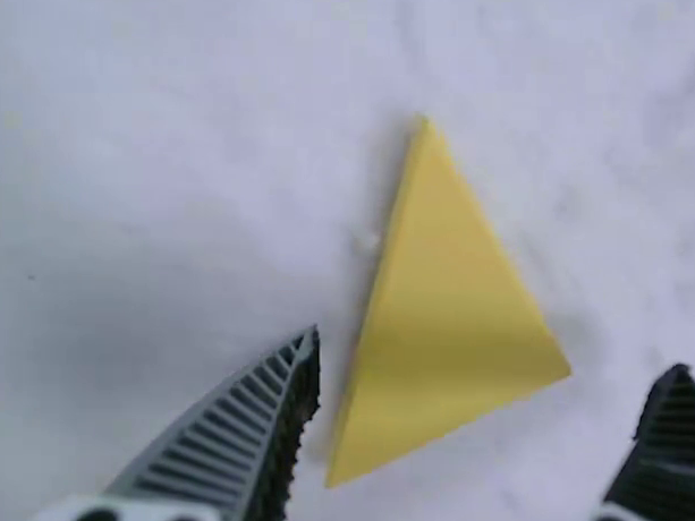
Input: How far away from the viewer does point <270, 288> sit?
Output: About 4.6 in
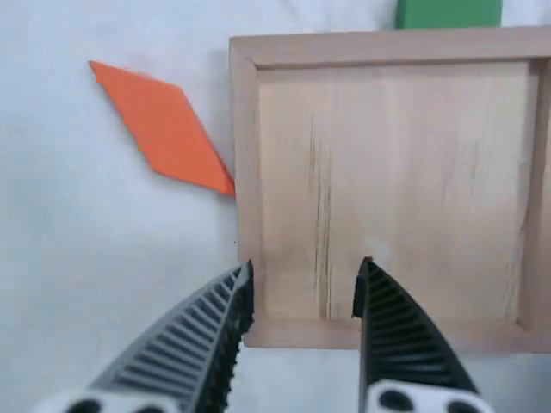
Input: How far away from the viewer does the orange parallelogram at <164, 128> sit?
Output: About 6.3 in
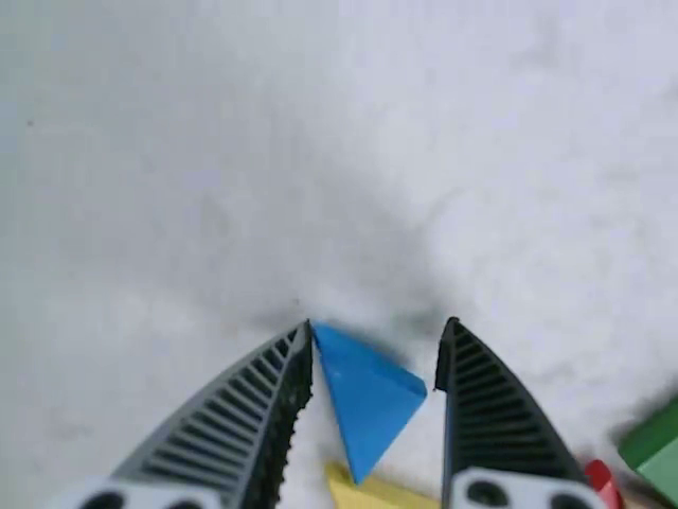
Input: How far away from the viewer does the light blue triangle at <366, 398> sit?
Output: About 4.6 in
